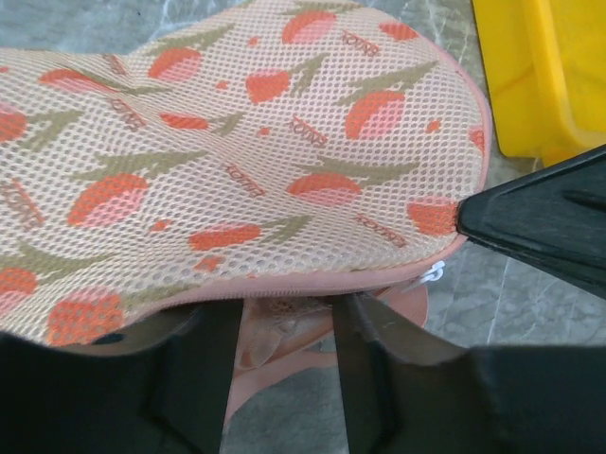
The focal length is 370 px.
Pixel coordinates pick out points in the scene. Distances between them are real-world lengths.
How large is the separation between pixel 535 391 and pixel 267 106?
16.3 cm

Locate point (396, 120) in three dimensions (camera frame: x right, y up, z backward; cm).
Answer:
(4.0, 4.6, -15.7)

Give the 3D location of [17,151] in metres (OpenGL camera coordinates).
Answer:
(-0.105, 0.029, -0.135)

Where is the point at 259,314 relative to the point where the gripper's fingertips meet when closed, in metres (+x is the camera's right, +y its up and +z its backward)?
(-0.010, -0.015, 0.006)

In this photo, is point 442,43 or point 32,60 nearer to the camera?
point 32,60

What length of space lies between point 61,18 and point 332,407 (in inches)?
10.40

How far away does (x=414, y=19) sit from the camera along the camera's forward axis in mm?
288

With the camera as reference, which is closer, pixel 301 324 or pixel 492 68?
pixel 301 324

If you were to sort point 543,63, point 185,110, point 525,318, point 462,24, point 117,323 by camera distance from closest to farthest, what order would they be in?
point 117,323 → point 185,110 → point 543,63 → point 525,318 → point 462,24

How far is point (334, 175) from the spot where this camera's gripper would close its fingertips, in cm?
4.5

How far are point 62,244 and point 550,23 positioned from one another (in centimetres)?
31.2

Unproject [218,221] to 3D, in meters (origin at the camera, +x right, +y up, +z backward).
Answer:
(-0.030, 0.003, -0.132)

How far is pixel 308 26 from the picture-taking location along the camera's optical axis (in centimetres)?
17.9

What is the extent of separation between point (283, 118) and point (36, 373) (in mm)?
149

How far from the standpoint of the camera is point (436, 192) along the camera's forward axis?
0.468 ft

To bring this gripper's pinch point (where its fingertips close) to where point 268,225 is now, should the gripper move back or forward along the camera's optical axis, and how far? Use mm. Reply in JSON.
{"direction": "back", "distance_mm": 20}

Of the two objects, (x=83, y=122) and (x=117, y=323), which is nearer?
(x=117, y=323)

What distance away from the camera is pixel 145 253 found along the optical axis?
0.122 metres

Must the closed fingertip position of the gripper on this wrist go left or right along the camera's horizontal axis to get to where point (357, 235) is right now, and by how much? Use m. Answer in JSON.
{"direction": "right", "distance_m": 0.025}

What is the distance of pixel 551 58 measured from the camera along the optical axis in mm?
241

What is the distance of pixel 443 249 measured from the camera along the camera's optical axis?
134mm

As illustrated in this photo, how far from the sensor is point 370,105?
161mm

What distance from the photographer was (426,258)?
13.0cm

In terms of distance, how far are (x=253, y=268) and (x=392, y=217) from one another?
5.7 cm

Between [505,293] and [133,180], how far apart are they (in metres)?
0.263

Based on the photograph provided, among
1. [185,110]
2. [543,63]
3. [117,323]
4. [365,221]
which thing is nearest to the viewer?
[117,323]

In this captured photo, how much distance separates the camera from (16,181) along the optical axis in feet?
0.434
